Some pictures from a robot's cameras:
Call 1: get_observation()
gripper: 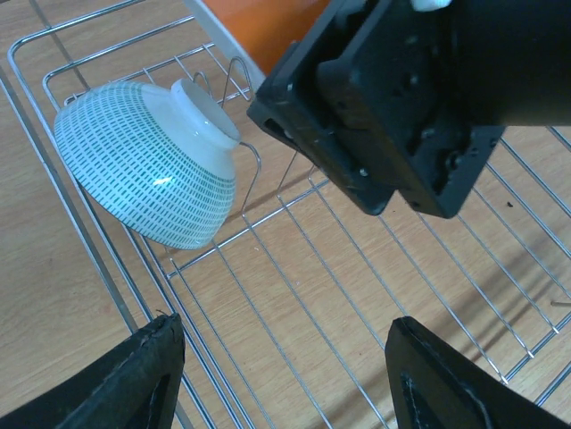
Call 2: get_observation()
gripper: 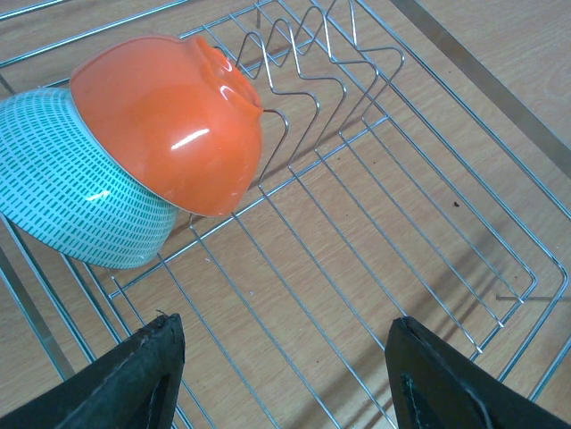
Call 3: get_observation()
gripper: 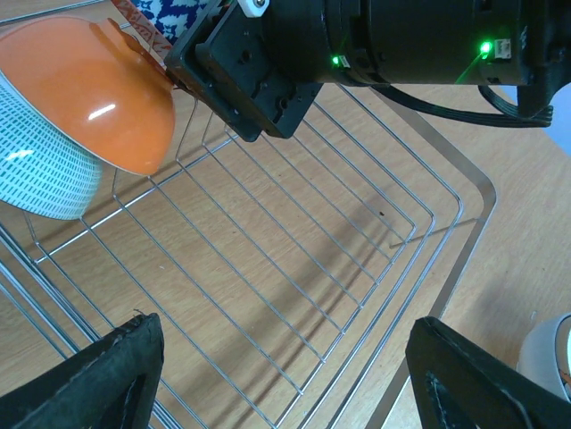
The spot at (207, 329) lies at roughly 275 mm from the camera.
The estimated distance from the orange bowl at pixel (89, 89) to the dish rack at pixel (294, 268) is 215 mm.
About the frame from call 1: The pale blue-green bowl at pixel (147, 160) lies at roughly 165 mm from the camera.
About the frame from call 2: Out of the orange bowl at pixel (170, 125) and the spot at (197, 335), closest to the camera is the orange bowl at pixel (170, 125).
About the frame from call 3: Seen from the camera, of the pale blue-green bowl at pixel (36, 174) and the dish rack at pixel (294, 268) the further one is the dish rack.
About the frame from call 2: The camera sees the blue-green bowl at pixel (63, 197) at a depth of 149 mm.
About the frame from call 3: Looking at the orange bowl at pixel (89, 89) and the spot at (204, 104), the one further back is the spot at (204, 104).
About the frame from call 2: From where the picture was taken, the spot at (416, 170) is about 343 mm away.
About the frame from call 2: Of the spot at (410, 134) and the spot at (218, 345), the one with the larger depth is the spot at (410, 134).
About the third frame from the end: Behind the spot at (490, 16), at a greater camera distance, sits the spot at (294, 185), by 229 mm.
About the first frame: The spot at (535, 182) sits 337 mm from the camera.
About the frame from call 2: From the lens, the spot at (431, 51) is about 413 mm away.
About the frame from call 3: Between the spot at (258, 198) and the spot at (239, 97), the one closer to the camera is the spot at (239, 97).
